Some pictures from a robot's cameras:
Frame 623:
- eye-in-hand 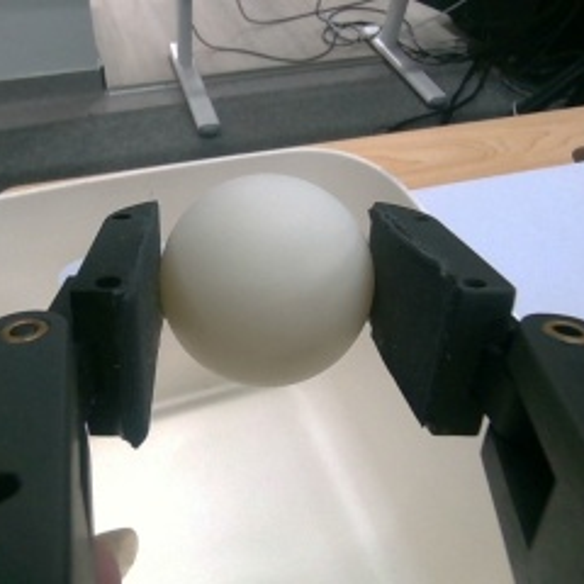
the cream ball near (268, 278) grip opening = 0.04 m.
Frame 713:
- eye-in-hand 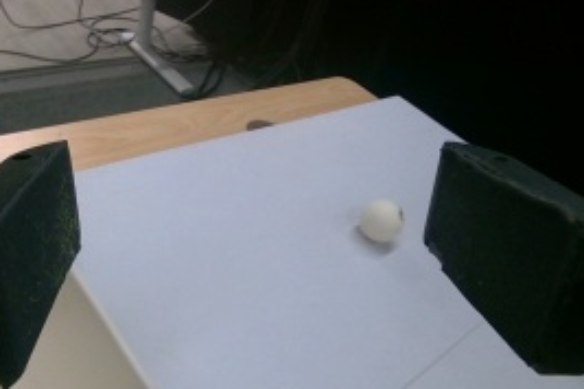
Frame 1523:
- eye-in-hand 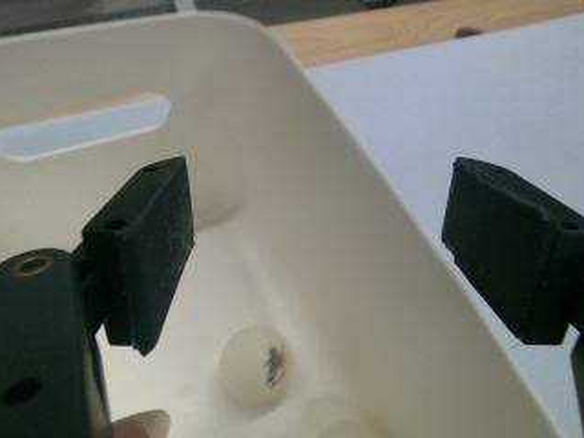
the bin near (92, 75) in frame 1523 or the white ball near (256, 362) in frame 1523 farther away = The white ball.
